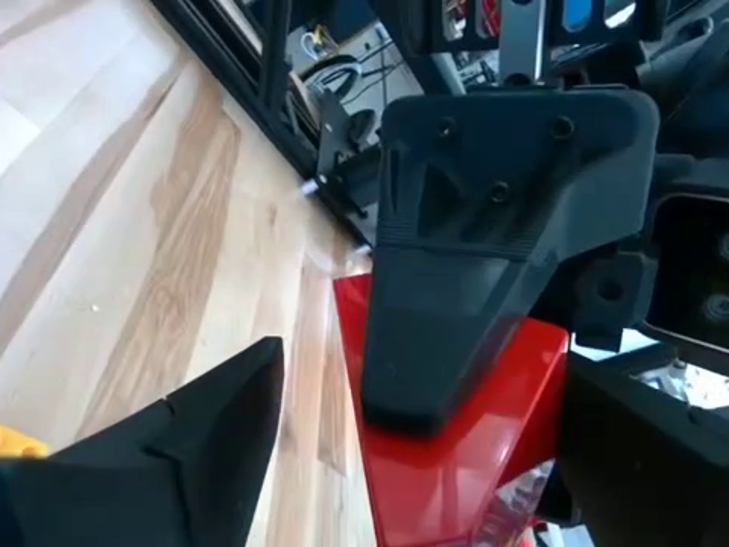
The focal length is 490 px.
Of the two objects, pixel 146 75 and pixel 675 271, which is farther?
pixel 146 75

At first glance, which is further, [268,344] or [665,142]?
[665,142]

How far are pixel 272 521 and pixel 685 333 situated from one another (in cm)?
25.9

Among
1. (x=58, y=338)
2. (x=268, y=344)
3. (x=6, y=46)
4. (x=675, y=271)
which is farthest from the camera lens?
(x=6, y=46)

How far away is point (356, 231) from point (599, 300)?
0.448 m

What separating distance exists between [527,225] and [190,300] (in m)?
0.270

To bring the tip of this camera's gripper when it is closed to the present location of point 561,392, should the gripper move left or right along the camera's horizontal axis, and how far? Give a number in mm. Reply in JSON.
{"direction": "right", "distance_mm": 26}

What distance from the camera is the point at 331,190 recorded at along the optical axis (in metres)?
0.535

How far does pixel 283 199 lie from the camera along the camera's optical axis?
47.9cm

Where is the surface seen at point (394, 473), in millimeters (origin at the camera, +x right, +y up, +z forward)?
(4, -30, 74)

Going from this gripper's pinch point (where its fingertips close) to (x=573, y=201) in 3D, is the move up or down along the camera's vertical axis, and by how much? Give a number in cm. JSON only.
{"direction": "up", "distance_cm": 3.3}

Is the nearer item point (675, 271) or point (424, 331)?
point (424, 331)

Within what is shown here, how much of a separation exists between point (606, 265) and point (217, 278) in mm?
273

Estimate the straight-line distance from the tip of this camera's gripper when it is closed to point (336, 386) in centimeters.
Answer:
33.5

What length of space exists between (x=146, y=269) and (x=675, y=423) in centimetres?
28.7

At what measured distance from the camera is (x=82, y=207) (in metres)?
0.273

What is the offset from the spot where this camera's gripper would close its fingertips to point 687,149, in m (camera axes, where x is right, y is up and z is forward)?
(0.101, 0.062, 0.061)

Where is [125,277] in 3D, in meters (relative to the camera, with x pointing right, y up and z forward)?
(-0.136, -0.002, 0.279)

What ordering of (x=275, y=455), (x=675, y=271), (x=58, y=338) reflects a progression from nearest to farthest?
(x=675, y=271), (x=58, y=338), (x=275, y=455)

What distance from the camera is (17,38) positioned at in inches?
10.94

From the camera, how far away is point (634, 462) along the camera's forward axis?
0.073 metres

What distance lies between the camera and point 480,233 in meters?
0.092

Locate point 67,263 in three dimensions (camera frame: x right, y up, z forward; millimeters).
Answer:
(-152, 5, 251)

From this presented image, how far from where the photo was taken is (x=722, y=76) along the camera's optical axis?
162mm

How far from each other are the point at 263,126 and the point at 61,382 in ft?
1.089

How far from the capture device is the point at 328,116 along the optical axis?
0.611 m

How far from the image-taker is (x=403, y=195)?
0.103 meters
